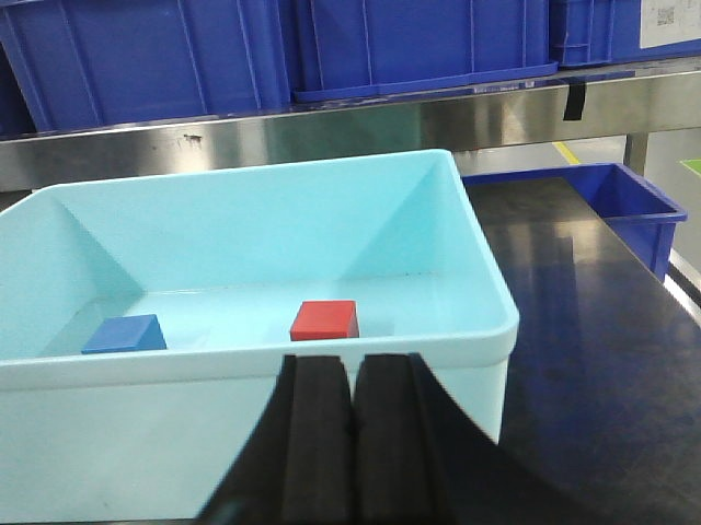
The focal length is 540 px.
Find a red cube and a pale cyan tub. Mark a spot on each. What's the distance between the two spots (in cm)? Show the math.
Red cube: pixel (323, 319), depth ~ 32.4 cm
Pale cyan tub: pixel (483, 273), depth ~ 24.5 cm
Difference across the image ~ 8.3 cm
Depth difference = 32.4 - 24.5 = 7.9 cm
Distance = sqrt(difference across the image**2 + depth difference**2) = sqrt(8.3**2 + 7.9**2) = 11.5 cm
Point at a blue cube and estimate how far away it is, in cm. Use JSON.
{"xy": [125, 333], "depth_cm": 33.8}
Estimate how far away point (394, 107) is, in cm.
57.7
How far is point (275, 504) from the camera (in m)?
0.073
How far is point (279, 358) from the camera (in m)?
0.205
